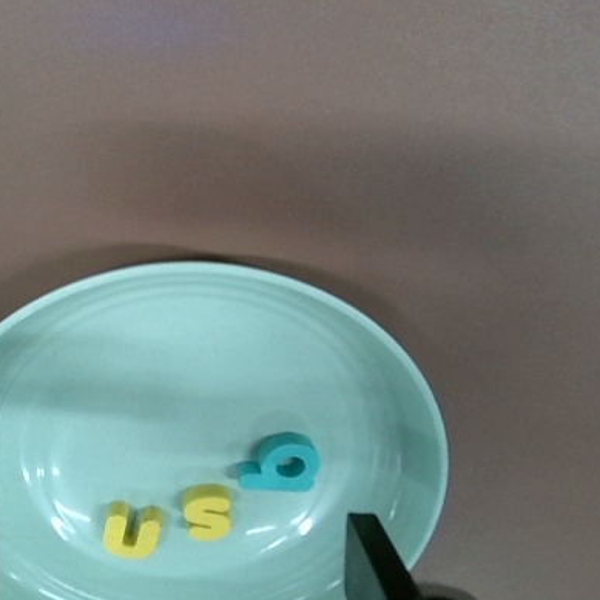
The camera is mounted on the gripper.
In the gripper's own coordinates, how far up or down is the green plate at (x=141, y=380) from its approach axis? Move 2.6 centimetres up.
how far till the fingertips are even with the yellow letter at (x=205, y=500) 7.7 centimetres forward.
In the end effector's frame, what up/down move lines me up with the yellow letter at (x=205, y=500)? Move the gripper 2.7 centimetres down.
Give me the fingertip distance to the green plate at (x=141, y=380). 7.2 centimetres in a straight line.
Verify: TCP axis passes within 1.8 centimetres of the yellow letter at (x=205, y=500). Nope.
